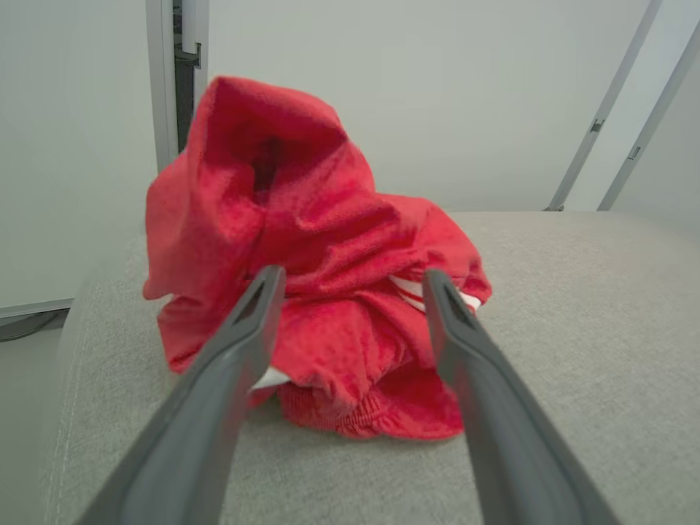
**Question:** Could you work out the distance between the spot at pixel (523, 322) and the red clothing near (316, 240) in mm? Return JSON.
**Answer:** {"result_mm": 233}

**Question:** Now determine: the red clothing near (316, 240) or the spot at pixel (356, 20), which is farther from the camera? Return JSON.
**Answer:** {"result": "spot at pixel (356, 20)"}

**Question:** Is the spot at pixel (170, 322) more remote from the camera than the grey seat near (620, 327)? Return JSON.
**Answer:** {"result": false}

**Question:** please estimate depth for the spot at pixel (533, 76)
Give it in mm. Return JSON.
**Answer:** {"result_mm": 817}

